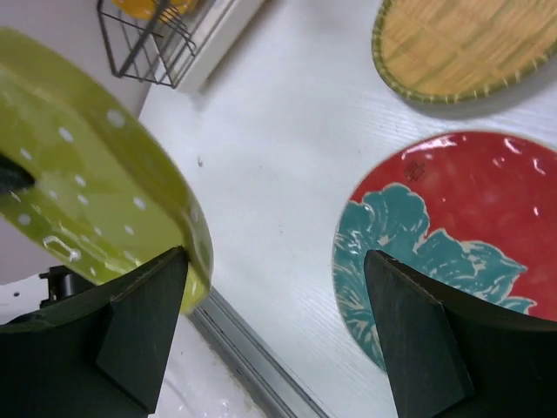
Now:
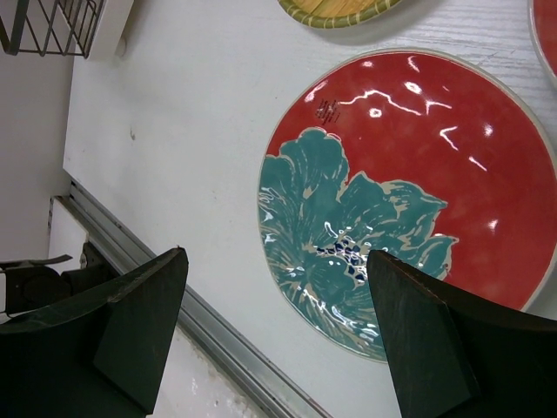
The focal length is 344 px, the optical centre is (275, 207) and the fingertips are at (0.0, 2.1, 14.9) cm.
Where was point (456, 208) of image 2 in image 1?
[536, 274]
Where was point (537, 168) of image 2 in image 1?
out of view
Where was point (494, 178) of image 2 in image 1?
out of view
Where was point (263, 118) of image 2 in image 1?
[344, 168]
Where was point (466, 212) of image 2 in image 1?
[547, 279]
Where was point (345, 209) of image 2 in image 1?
[421, 260]
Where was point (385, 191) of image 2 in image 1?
[465, 249]
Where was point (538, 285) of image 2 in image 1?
out of view
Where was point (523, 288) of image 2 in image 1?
out of view
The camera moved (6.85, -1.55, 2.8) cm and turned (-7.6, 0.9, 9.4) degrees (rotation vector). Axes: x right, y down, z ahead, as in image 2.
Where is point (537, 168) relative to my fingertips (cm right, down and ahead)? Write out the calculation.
Same point in image 1: out of view, so can't triangulate
Depth ≈ 17.7 cm
Right of the camera ≈ 13.7 cm
Down from the camera ≈ -2.0 cm
Offset = (right, down, depth) − fingertips = (13.7, -2.0, 17.7) − (0.0, 2.1, 14.9) = (13.7, -4.1, 2.8) cm
Would the fingertips close on that exact spot? no
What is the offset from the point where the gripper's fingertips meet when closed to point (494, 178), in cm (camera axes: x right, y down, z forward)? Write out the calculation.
Same point in image 1: out of view, so can't triangulate
Depth ≈ 19.6 cm
Right of the camera ≈ 12.7 cm
Down from the camera ≈ -1.7 cm
Offset = (right, down, depth) − fingertips = (12.7, -1.7, 19.6) − (0.0, 2.1, 14.9) = (12.7, -3.8, 4.7) cm
Would the fingertips close on that exact spot? no
